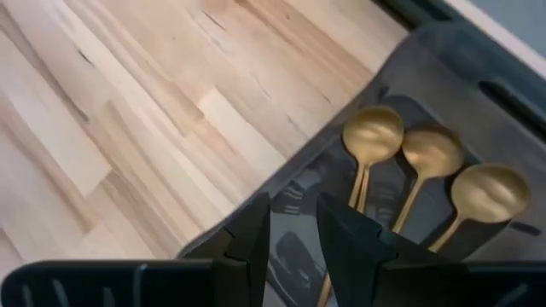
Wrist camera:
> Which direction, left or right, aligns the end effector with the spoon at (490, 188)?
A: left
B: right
B
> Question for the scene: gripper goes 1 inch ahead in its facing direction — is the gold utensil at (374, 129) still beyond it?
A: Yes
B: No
A
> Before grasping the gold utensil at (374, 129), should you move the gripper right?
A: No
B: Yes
B
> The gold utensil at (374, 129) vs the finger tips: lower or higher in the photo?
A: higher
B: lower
A
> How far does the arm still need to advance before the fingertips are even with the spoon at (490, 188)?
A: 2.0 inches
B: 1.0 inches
A
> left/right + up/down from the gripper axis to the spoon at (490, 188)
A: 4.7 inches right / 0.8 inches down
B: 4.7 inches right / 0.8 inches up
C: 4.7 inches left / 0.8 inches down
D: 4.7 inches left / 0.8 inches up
A
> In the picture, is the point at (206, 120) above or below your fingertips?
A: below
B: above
B
